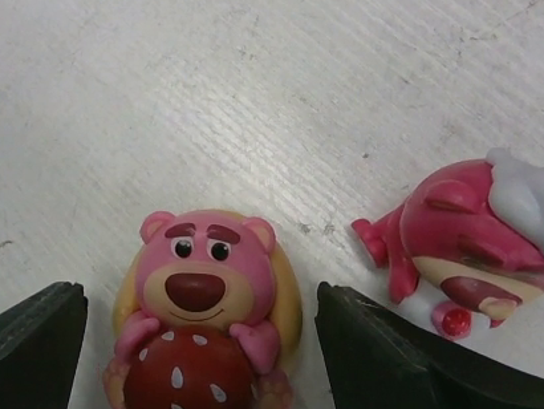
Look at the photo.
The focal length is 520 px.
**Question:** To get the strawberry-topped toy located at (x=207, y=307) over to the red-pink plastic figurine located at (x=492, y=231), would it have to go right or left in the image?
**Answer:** Right.

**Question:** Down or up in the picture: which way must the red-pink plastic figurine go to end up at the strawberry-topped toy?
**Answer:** Down.

